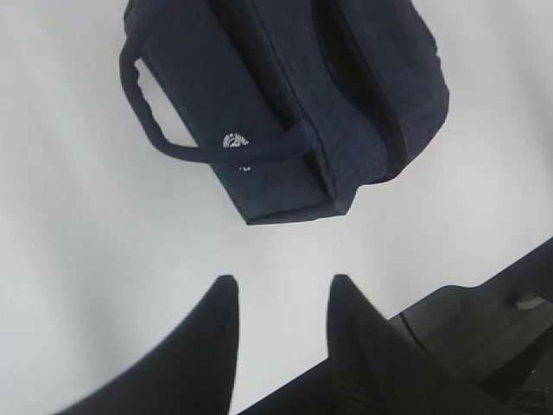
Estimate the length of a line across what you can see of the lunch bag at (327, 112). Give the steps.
Actual size: about 21.8 cm
Edges: (135, 112), (448, 112)
Size in the image = 448 - 135 = 313 px
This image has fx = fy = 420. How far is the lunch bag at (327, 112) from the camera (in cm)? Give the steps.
Distance from the camera = focal length * actual size / size in the image = 420 * 21.8 / 313 = 29.3 cm
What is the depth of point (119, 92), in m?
0.388
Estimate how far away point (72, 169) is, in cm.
37.0
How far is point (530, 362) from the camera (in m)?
0.518
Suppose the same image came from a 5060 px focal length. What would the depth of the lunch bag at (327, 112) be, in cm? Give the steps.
Distance from the camera = focal length * actual size / size in the image = 5060 * 21.8 / 313 = 352.4 cm
